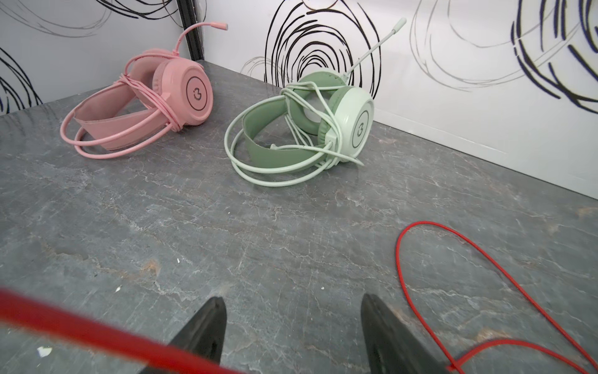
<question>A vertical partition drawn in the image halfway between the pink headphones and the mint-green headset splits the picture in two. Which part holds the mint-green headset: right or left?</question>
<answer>right</answer>
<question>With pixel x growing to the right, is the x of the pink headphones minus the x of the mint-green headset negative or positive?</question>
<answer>negative</answer>
